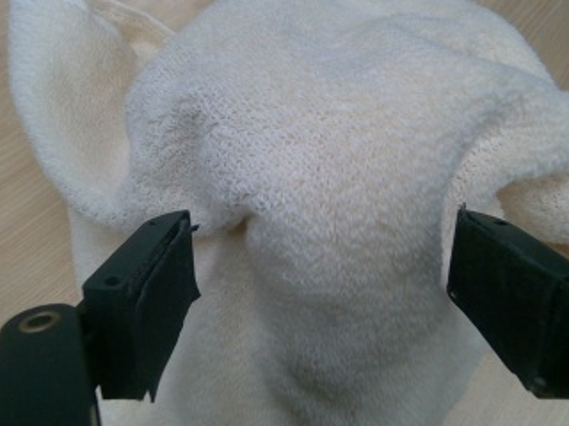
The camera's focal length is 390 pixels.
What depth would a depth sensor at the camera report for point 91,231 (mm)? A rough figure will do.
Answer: 167
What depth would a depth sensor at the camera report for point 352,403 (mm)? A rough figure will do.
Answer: 109
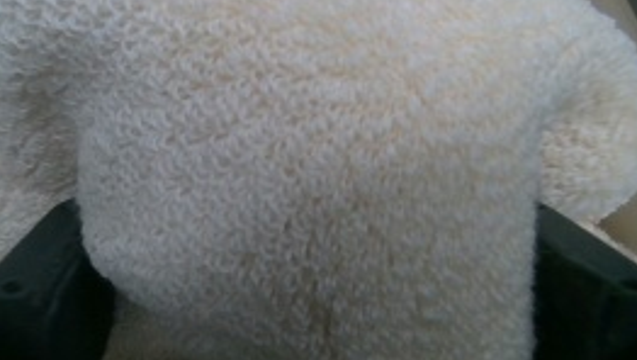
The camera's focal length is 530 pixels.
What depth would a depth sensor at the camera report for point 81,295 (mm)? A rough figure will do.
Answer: 72
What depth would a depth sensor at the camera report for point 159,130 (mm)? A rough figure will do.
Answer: 68
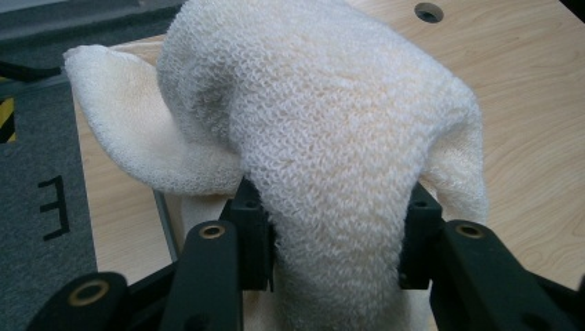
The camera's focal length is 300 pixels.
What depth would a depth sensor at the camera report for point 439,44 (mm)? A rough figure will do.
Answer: 465
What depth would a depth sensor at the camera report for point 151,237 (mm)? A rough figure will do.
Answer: 318
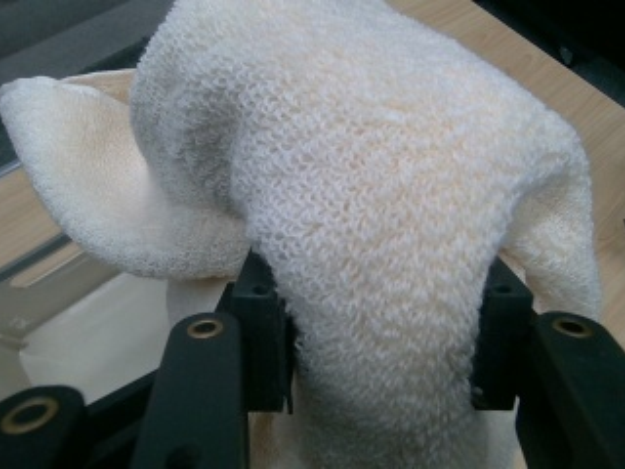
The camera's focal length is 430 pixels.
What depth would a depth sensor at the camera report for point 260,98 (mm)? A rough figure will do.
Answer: 78
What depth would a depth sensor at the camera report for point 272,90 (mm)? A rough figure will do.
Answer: 77
